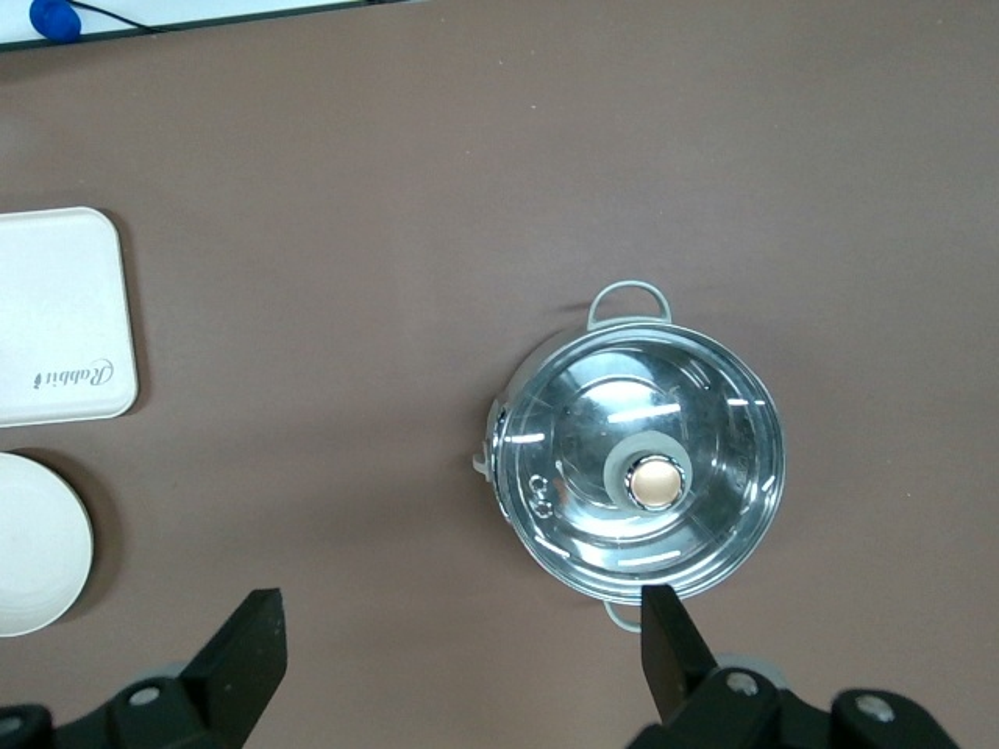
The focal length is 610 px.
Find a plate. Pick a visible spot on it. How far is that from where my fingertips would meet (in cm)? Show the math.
Where the fingertips would meet: at (463, 596), depth ~ 16.4 cm
Plate: at (31, 539), depth ~ 64.3 cm
Forward = object depth - fingertip depth = 64.3 - 16.4 = 47.9 cm
Right of the fingertips ~ -49.6 cm
Down from the fingertips ~ 11.5 cm
Total distance = sqrt(forward**2 + right**2 + down**2) = sqrt(47.9**2 + (-49.6)**2 + 11.5**2) = 69.9 cm
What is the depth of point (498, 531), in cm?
64.6
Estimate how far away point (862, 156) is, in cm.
61.2
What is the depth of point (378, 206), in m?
0.621
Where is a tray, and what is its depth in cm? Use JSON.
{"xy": [55, 312], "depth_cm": 62.7}
